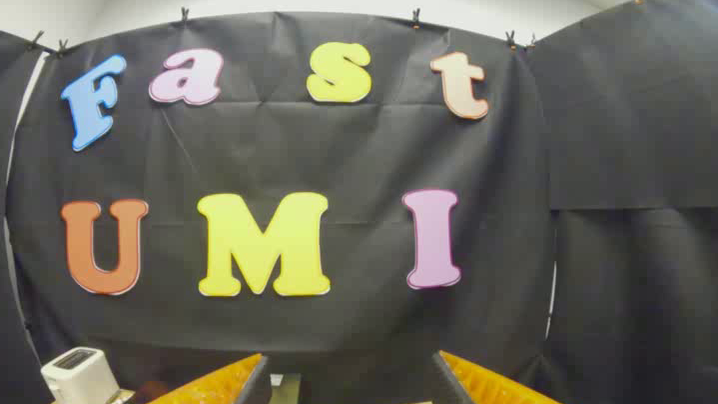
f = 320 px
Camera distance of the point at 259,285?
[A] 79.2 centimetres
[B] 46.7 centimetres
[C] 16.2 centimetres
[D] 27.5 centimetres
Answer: A
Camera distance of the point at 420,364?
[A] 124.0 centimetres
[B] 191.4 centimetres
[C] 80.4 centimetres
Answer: C
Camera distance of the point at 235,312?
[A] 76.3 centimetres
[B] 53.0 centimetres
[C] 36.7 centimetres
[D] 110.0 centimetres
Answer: A
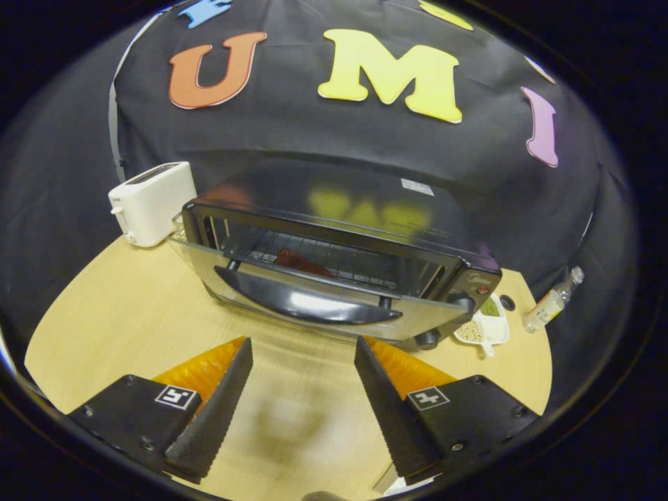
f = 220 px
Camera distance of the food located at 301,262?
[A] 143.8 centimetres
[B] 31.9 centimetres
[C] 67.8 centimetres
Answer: B
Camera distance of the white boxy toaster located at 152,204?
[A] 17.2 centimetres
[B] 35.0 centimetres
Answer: B
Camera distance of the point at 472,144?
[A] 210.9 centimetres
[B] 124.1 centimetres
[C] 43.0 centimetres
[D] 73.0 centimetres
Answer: C
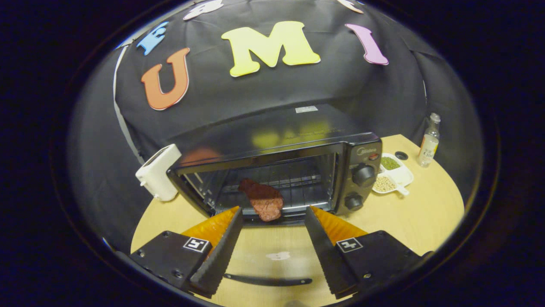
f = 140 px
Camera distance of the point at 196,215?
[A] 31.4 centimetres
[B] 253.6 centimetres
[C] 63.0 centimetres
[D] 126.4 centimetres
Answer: A
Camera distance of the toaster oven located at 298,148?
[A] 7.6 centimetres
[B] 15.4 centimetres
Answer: B
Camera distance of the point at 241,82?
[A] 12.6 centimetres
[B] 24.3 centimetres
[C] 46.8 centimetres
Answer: C
